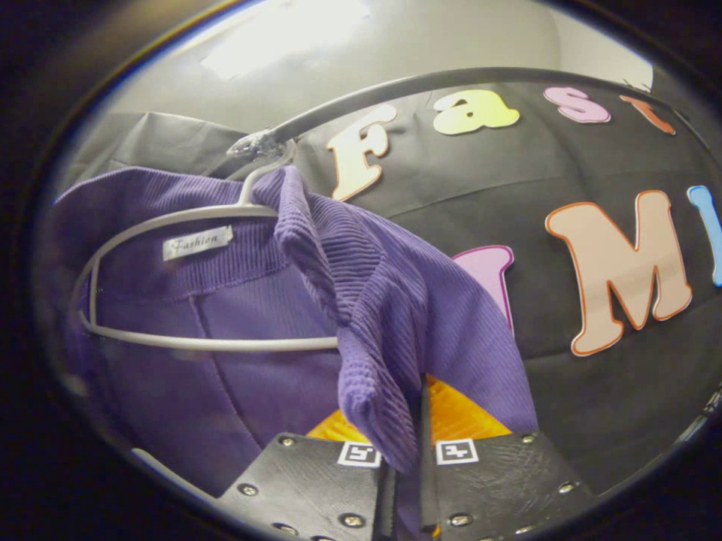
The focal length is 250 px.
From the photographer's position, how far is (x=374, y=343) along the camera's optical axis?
10.1 centimetres

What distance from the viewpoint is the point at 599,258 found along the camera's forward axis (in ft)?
0.84

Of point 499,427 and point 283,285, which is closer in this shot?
point 499,427

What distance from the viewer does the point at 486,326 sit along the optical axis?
13.2 cm

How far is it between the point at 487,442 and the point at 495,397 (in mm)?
68

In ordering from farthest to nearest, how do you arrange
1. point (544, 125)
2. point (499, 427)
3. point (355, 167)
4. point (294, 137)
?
point (355, 167)
point (544, 125)
point (294, 137)
point (499, 427)

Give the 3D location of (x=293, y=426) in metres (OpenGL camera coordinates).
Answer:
(-0.048, -0.108, -0.116)

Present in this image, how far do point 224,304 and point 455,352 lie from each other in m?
0.14

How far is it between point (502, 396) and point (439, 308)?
77 mm

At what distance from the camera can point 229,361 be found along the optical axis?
0.12 m

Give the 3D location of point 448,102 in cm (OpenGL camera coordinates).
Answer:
(22.8, 58.5, -52.4)

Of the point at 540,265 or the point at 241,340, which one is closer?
the point at 241,340

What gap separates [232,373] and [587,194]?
0.58 metres

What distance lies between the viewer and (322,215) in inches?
5.30

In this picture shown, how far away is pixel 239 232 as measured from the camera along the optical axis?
134 mm

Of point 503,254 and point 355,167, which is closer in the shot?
point 503,254

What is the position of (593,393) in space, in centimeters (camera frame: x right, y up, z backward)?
(43.2, -27.7, -23.5)

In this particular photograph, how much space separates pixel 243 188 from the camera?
5.46 inches

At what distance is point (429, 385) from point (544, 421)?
0.46 m

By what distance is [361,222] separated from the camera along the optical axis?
5.66 inches

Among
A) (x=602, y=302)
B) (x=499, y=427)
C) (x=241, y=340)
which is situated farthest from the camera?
(x=602, y=302)

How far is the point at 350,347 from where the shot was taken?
0.307 ft

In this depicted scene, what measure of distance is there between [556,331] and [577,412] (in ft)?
0.75
